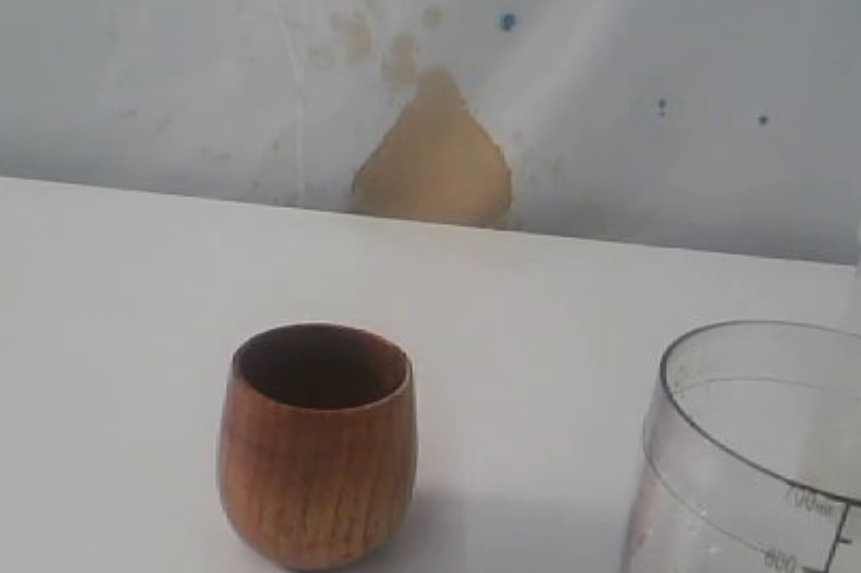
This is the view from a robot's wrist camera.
Q: Would you mind estimating how wide the wooden cup is?
A: That'd be about 6.7 cm.
